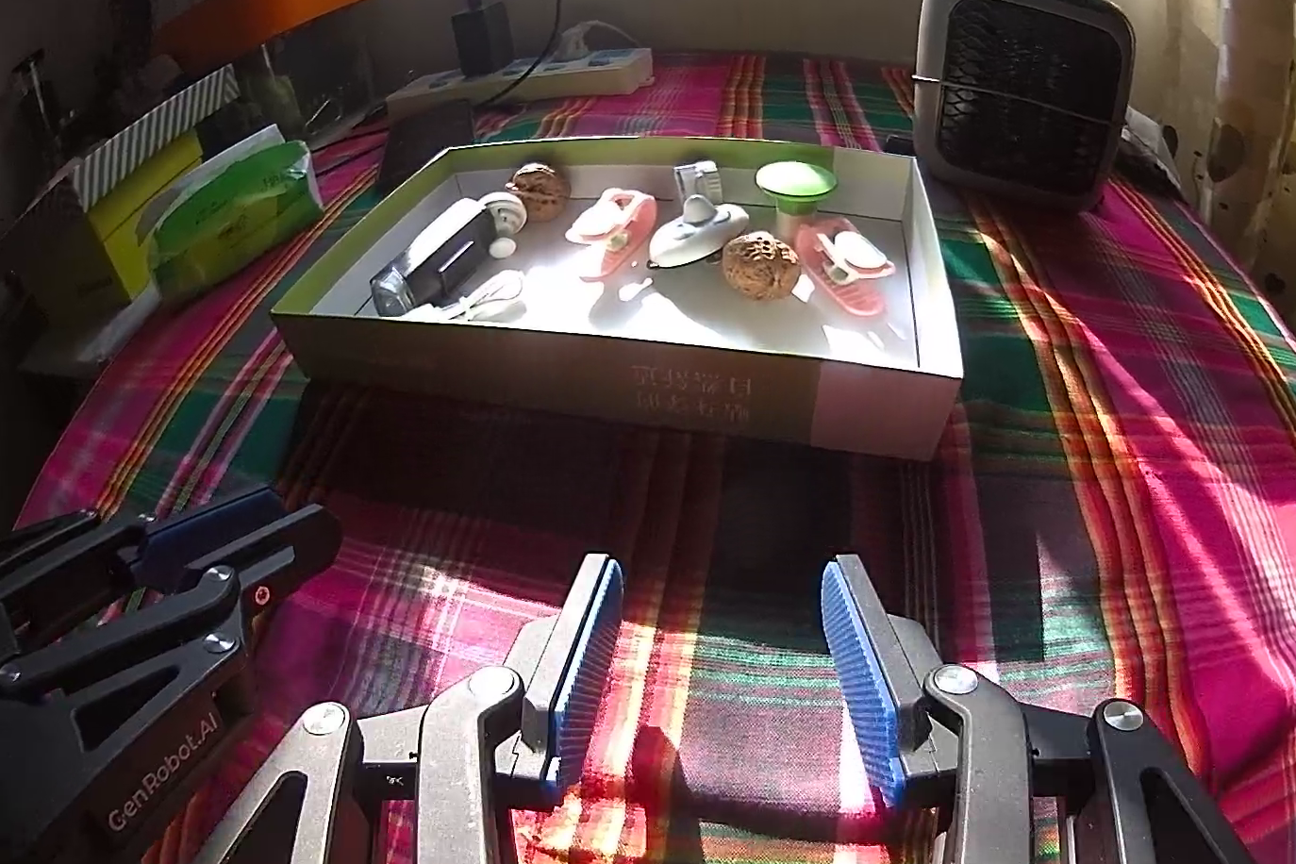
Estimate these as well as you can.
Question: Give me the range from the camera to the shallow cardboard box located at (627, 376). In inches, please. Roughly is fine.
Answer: 6

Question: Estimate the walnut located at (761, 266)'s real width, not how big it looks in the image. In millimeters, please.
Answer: 29

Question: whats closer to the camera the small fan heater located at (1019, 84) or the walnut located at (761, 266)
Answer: walnut

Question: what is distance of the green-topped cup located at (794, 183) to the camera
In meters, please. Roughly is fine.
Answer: 0.22

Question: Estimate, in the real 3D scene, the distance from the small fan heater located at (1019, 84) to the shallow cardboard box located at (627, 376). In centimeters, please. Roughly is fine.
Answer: 25

